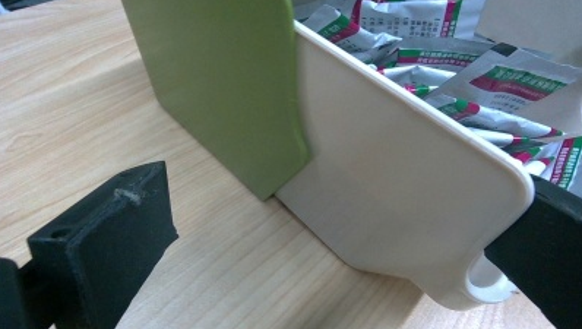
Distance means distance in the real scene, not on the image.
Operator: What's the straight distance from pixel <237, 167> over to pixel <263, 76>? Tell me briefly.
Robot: Straight-line distance, pixel <237, 167> to pixel <263, 76>: 0.081 meters.
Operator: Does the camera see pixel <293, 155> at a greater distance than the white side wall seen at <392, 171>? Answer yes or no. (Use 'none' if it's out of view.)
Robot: Yes.
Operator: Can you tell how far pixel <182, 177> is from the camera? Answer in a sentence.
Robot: From the look of it, pixel <182, 177> is 0.199 meters from the camera.
